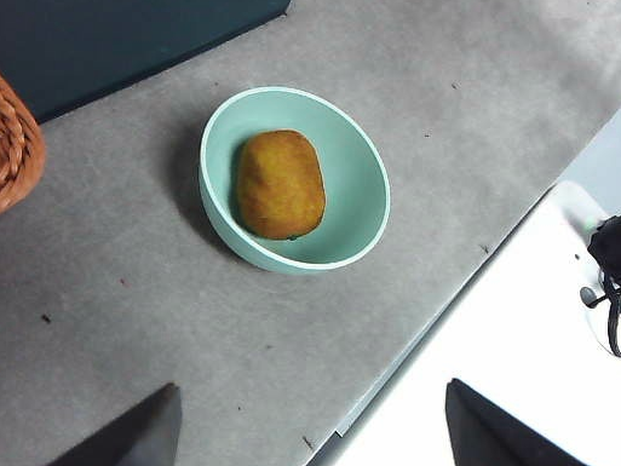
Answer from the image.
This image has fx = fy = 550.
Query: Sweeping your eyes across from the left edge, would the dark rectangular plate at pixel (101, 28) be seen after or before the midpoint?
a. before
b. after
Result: a
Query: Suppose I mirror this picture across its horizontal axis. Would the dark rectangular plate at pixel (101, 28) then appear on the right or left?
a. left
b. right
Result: a
